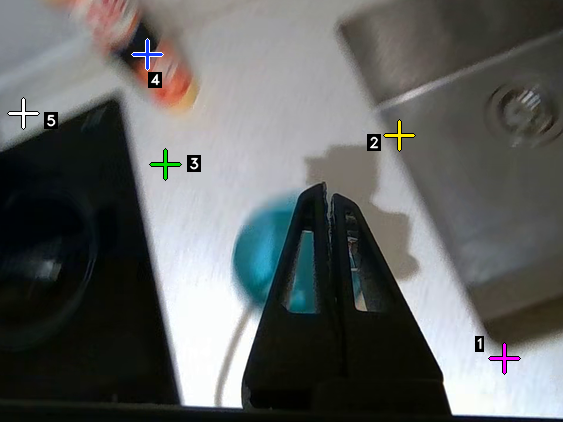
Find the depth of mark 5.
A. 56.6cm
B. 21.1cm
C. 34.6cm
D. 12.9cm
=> A
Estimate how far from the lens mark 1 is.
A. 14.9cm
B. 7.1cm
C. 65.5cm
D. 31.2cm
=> D
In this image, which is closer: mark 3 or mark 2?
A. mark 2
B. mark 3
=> B
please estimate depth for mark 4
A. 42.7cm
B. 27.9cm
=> A
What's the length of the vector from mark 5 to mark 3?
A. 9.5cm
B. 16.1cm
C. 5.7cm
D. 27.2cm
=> D
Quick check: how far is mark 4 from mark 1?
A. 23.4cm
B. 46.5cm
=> B
